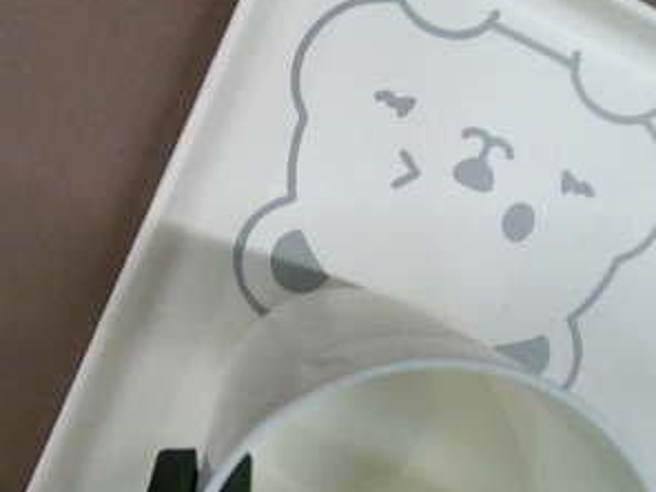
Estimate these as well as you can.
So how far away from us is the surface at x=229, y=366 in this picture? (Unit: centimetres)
Depth: 20.2 centimetres.

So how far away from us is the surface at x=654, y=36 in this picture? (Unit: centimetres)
Depth: 21.0 centimetres.

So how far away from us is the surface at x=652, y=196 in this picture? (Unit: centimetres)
Depth: 22.1 centimetres.

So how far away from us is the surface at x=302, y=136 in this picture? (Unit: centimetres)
Depth: 19.9 centimetres.

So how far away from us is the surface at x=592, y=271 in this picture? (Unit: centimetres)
Depth: 22.0 centimetres.

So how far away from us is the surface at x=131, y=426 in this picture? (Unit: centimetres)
Depth: 19.9 centimetres.

